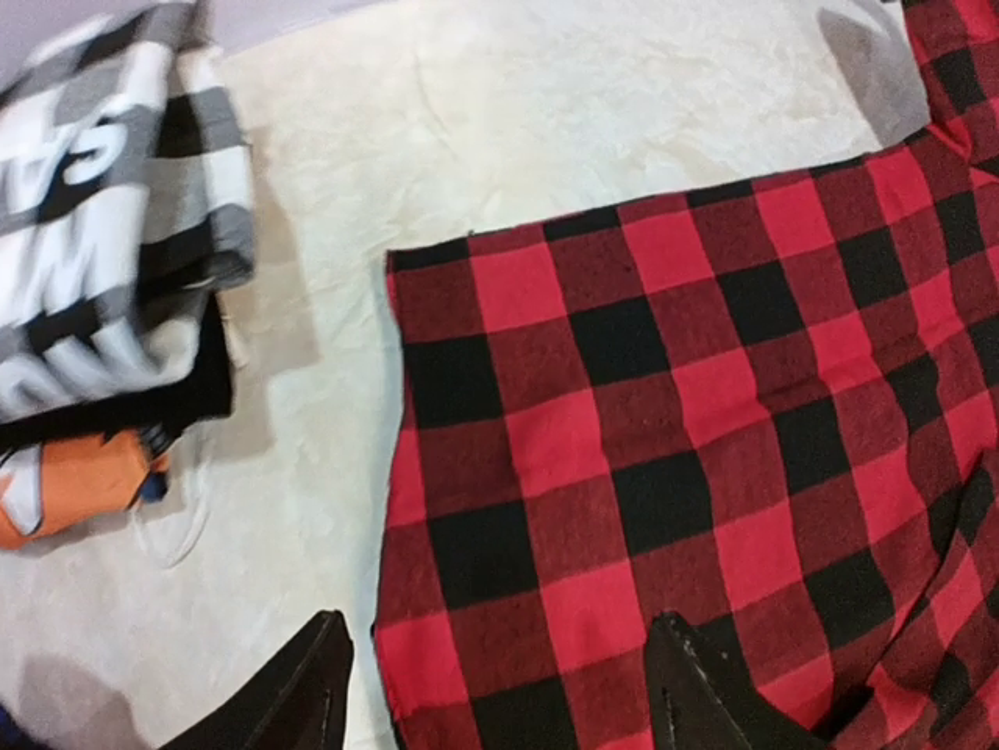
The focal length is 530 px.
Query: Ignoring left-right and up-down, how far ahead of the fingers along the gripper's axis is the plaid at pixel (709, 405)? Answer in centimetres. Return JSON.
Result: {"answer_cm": 13.6}
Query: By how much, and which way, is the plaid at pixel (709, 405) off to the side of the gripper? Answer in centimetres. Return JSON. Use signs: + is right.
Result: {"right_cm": 9.5}
